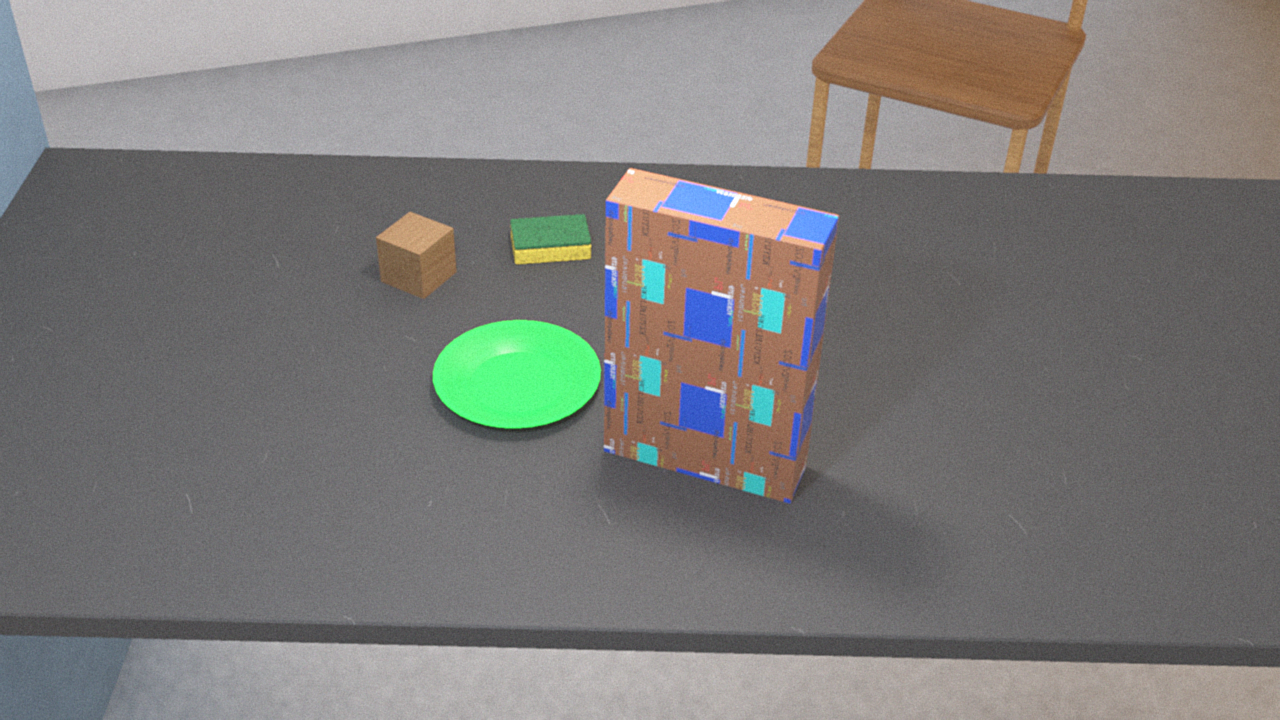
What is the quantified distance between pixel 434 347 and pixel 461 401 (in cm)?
10.9

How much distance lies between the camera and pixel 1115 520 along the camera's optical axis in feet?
4.47

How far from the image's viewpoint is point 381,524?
1.34 m

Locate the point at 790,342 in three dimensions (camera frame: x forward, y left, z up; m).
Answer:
(1.252, -0.131, 0.015)

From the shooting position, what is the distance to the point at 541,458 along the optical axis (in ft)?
4.63

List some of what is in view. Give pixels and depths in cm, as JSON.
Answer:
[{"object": "sponge", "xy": [550, 239], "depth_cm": 165.3}, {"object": "cube", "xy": [416, 255], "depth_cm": 157.0}]

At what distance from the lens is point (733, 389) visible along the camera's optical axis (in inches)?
51.53

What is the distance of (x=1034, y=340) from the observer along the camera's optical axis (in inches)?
61.86

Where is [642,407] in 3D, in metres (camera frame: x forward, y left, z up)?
(1.365, -0.002, -0.045)

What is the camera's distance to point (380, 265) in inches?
63.47

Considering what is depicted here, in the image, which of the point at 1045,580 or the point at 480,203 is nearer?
the point at 1045,580

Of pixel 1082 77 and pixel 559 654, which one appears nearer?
pixel 559 654

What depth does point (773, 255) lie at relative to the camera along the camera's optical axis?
3.948ft

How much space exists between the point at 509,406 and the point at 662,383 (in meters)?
0.20

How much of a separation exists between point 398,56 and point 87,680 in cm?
204.2

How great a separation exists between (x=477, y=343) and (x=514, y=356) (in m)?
0.04

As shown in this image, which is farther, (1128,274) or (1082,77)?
(1082,77)

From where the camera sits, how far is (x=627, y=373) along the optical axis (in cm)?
134.5
